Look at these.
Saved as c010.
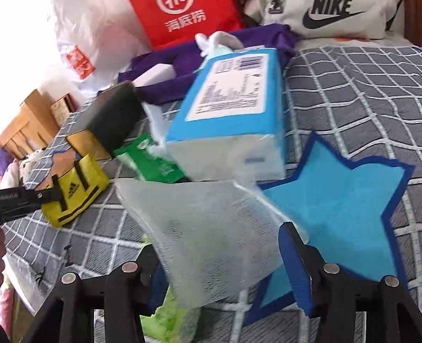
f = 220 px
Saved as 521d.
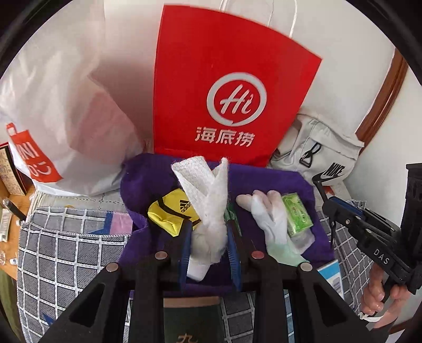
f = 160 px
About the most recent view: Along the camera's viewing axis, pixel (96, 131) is 14.7 cm out.
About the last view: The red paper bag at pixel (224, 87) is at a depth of 17.9 cm.
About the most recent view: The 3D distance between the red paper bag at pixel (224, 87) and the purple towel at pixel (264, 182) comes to 19.9 cm.
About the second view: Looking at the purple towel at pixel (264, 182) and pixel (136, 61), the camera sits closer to pixel (136, 61).
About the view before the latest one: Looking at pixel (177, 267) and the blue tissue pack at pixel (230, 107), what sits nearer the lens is pixel (177, 267).
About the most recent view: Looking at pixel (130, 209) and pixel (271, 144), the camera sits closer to pixel (130, 209).
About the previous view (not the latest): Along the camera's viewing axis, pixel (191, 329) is 11.2 cm out.
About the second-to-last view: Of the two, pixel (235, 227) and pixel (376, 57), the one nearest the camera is pixel (235, 227).
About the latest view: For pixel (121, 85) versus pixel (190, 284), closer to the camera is pixel (190, 284).
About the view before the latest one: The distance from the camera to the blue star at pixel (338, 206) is 13.3 cm.
